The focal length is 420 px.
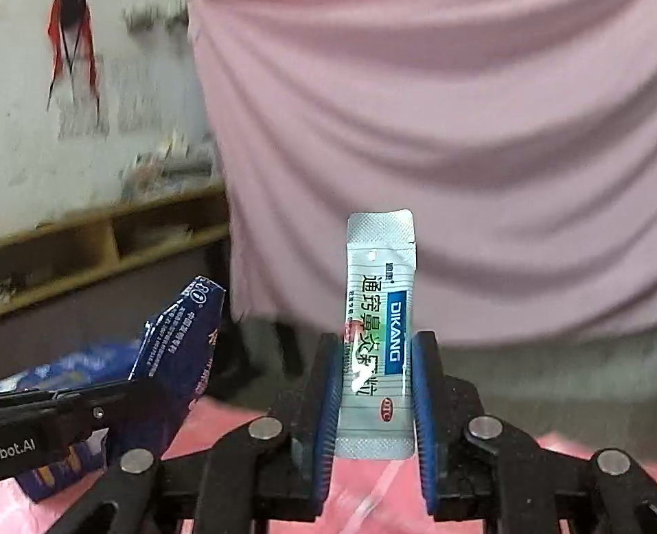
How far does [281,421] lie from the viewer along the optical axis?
0.082 m

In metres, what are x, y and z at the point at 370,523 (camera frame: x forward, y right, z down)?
(0.230, 0.022, 0.162)

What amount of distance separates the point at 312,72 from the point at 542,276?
0.777 meters

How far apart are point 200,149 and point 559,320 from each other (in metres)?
1.164

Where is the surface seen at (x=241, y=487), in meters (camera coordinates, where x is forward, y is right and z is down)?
(0.064, -0.016, 0.038)

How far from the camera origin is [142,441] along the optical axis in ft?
0.554

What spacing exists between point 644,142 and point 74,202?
1.526 m

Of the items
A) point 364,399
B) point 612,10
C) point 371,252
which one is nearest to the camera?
point 364,399

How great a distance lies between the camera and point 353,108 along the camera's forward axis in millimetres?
993

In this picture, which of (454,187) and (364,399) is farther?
(454,187)

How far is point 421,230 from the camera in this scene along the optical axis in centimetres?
98.5

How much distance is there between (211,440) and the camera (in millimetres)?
342

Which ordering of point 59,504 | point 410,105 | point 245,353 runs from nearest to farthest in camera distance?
1. point 59,504
2. point 410,105
3. point 245,353

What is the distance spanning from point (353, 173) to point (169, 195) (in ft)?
1.588

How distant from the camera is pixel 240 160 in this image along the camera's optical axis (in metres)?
1.186

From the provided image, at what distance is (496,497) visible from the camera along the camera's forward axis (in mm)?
60

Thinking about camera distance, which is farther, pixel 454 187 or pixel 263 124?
pixel 263 124

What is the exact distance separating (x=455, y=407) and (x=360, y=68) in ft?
3.410

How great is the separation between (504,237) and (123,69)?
1330 mm

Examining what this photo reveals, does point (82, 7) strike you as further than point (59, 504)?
Yes

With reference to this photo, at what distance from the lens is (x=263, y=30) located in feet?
3.549

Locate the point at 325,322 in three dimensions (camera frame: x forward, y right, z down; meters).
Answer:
(1.195, -0.011, 0.159)

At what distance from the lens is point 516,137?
80.0 centimetres
